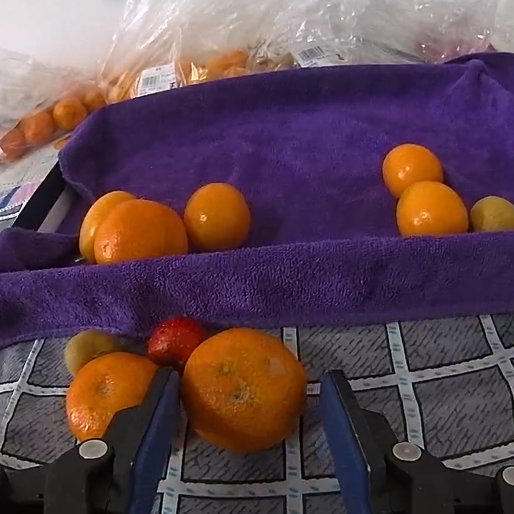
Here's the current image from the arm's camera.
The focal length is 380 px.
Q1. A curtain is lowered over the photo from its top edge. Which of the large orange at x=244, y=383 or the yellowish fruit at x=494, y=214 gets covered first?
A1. the yellowish fruit

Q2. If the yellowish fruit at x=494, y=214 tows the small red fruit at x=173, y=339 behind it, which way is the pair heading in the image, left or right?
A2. right

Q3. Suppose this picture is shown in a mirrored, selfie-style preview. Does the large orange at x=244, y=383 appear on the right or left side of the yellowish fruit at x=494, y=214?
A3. right

